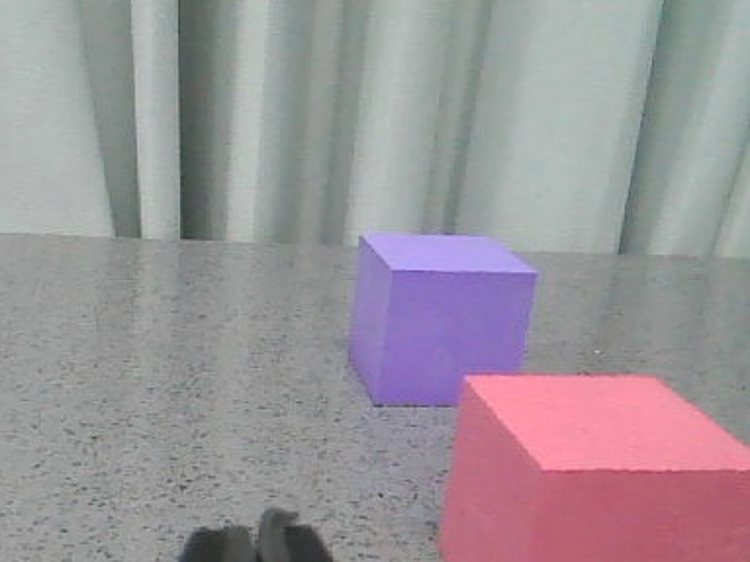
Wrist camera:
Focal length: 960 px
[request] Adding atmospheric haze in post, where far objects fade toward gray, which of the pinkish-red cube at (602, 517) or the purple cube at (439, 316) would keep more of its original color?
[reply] The pinkish-red cube.
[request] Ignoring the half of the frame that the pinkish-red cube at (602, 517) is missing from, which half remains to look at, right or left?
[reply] Right.
